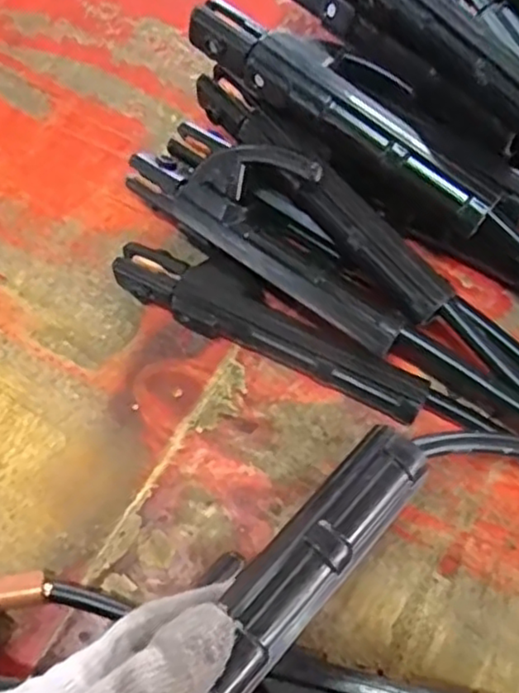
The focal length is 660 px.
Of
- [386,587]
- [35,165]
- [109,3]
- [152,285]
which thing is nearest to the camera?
[386,587]

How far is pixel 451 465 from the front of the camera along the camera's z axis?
368 mm

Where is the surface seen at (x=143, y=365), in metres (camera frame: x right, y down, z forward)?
(-0.070, 0.011, 0.398)

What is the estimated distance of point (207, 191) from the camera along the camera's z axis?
0.39m

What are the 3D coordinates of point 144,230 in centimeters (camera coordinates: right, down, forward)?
(-7.5, -7.5, 43.2)

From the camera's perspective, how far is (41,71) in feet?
1.58

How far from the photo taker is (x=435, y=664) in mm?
332

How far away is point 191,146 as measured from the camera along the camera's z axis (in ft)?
1.44

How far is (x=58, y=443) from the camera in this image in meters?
0.38

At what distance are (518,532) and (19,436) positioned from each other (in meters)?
0.29

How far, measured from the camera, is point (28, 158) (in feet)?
1.50

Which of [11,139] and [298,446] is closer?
[298,446]

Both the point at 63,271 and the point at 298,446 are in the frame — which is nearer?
the point at 298,446

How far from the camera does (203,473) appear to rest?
0.37m

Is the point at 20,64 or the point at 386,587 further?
the point at 20,64

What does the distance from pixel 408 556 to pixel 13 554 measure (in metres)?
0.22

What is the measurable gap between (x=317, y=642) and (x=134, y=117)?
1.178 feet

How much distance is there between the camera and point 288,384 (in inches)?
15.42

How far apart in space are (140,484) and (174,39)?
1.068 ft

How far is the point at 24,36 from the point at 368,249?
1.057 ft

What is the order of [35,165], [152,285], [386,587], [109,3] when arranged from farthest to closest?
[109,3] > [35,165] > [152,285] > [386,587]

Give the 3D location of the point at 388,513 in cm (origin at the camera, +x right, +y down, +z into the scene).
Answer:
(5.5, 7.0, 27.3)

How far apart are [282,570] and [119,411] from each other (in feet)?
0.56
